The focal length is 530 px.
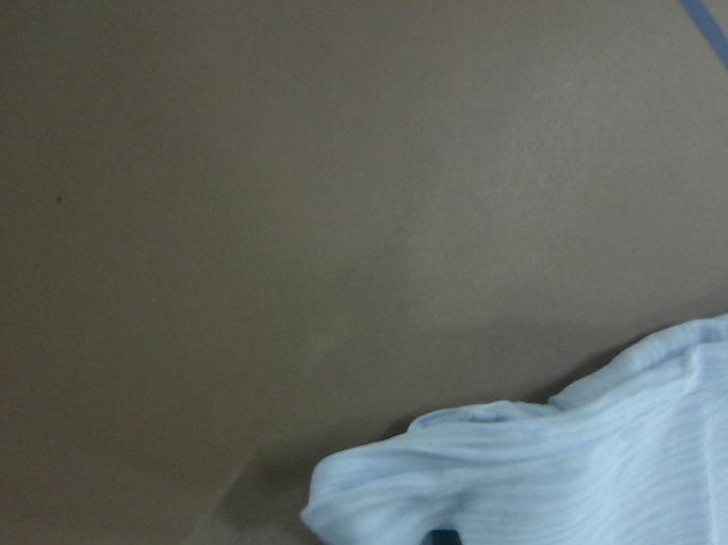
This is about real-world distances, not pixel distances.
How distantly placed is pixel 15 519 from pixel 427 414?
4.66 inches

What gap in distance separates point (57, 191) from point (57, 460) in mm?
71

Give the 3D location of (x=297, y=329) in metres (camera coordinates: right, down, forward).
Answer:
(-0.020, 0.017, 0.159)

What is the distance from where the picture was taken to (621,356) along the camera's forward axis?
201mm

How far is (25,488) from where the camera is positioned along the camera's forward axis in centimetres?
13.7

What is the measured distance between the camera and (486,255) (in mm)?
184

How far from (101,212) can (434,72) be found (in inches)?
4.41

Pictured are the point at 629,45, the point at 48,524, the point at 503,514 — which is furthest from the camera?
the point at 629,45

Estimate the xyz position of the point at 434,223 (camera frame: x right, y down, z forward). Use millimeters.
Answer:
(23, -16, 174)

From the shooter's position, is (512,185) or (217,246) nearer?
(217,246)

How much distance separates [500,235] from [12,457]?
0.518 ft

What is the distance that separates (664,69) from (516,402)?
0.146 m

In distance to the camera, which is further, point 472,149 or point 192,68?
point 472,149

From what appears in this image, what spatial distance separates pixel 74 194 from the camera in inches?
5.56

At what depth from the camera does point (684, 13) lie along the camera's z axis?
218mm

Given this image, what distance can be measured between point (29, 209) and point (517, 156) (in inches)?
5.96

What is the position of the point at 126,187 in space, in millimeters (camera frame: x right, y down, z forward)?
(-64, -23, 144)

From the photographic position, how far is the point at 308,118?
0.160m

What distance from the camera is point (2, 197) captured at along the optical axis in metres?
0.133

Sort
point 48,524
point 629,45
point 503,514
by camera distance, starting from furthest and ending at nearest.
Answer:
point 629,45, point 503,514, point 48,524

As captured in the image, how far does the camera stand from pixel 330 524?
158 millimetres

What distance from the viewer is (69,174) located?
138mm
